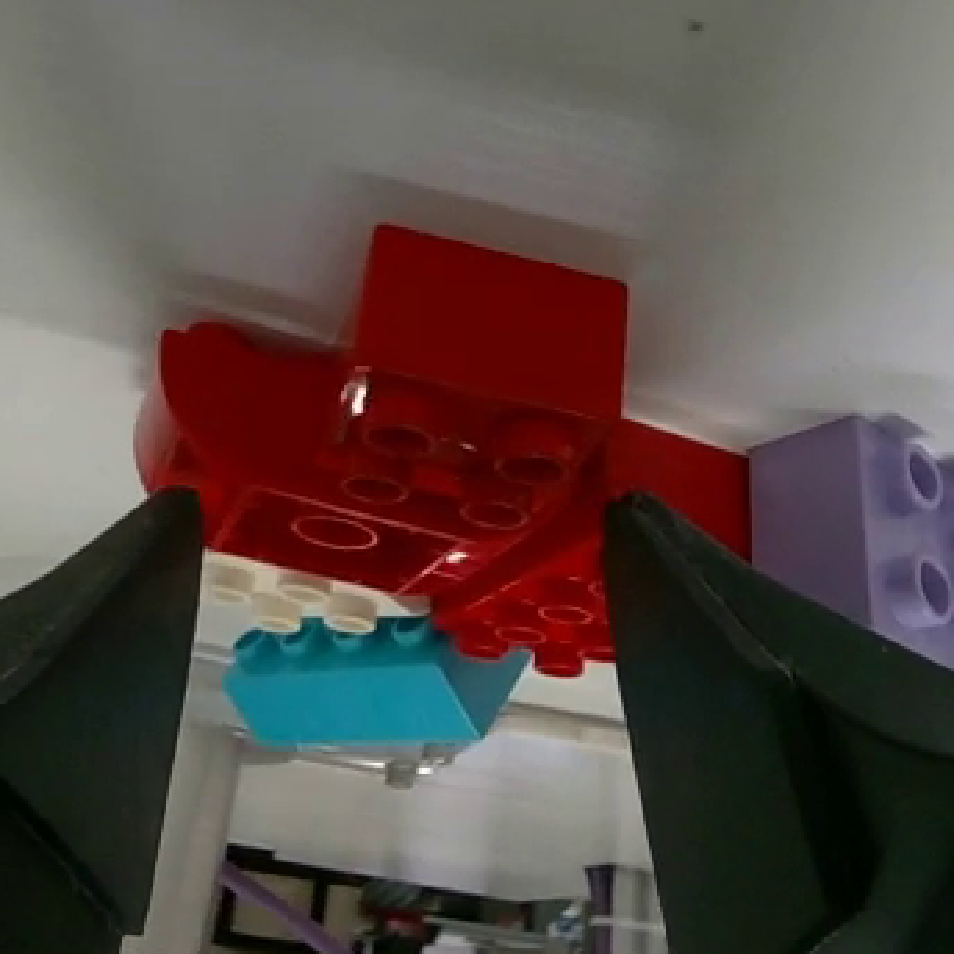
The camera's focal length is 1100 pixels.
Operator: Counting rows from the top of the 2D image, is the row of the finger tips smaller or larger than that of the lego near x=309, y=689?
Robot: The row number is smaller for the finger tips.
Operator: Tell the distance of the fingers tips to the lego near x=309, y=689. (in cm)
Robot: Measured from the fingertips, the lego near x=309, y=689 is 9 cm away.
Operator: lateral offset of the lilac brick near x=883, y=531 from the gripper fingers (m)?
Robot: Measured sideways from the fingers, the position of the lilac brick near x=883, y=531 is 0.06 m to the right.
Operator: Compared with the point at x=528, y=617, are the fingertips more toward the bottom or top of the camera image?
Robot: The fingertips are closer to the top edge than the point at x=528, y=617.
